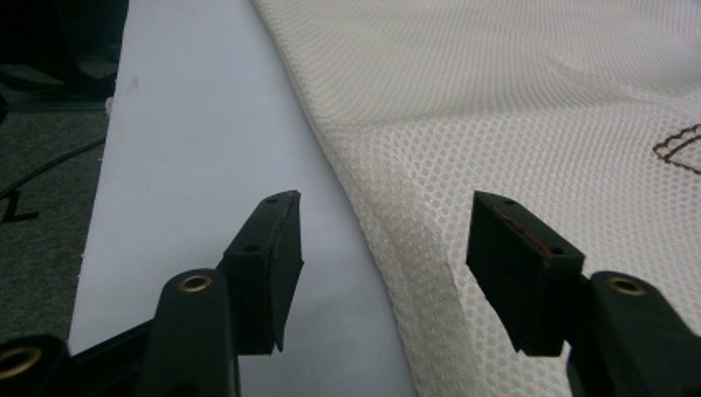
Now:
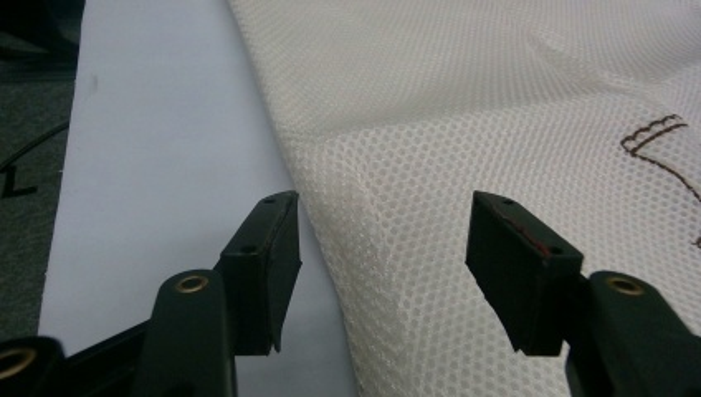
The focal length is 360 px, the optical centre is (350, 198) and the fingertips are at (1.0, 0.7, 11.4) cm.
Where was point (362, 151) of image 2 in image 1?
[408, 142]
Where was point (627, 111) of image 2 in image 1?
[657, 119]
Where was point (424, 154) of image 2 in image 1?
[467, 148]
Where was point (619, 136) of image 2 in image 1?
[651, 143]
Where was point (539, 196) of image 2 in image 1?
[579, 196]
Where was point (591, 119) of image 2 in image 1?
[623, 125]
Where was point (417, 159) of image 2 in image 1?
[461, 153]
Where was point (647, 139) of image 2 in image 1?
[679, 146]
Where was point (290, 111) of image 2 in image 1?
[330, 108]
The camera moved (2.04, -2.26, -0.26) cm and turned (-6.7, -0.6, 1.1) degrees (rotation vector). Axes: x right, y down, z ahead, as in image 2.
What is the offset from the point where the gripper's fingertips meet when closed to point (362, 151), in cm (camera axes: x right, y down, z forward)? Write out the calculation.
Same point in image 1: (408, 142)
Lens distortion: small
Corrected for the turn = (408, 142) rotated by (6.7, 0.6, -1.1) degrees = (412, 97)
Shift in y = 97 - 151 = -54 px
Pixels from centre = 97 - 198 = -101 px
Depth = (focal length * move down - pixels from centre * move ahead) / shift = (360 * (-2.26) - (-101) * (-0.26)) / (-54) = (-813.6 - 26.26) / (-54) = -839.86 / (-54) = 15.6 cm
Right of the camera = (x - centre x) * depth / focal length = (362 - 350) * 15.6 / 360 = 0.5 cm
Down from the camera = (y - centre y) * depth / focal length = (151 - 198) * 15.6 / 360 = -2.0 cm
Offset = (right, down, depth) - fingertips = (0.5, -2.0, 15.6) - (1.0, 0.7, 11.4) = (-0.5, -2.7, 4.2) cm
Between the fingers? no
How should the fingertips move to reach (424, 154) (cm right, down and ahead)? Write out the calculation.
Same point in image 1: (467, 148)
Lens distortion: small
Corrected for the turn = (467, 148) rotated by (6.7, 0.6, -1.1) degrees = (473, 102)
Shift in y = 102 - 154 = -52 px
Pixels from centre = 102 - 198 = -96 px
Depth = (focal length * move down - pixels from centre * move ahead) / shift = (360 * (-2.26) - (-96) * (-0.26)) / (-52) = (-813.6 - 24.96) / (-52) = -838.56 / (-52) = 16.1 cm
Right of the camera = (x - centre x) * depth / focal length = (424 - 350) * 16.1 / 360 = 3.3 cm
Down from the camera = (y - centre y) * depth / focal length = (154 - 198) * 16.1 / 360 = -2.0 cm
Offset = (right, down, depth) - fingertips = (3.3, -2.0, 16.1) - (1.0, 0.7, 11.4) = (2.3, -2.7, 4.7) cm
Between the fingers? no
